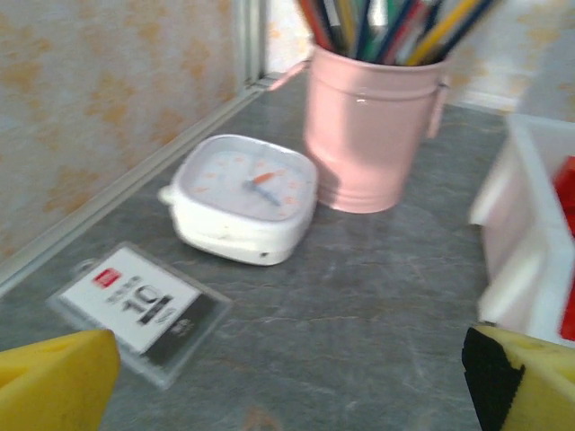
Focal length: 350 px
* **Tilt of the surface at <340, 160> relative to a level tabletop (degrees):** 90
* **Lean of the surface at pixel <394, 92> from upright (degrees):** 4
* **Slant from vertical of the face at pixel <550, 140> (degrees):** 13
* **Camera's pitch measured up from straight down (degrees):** 49
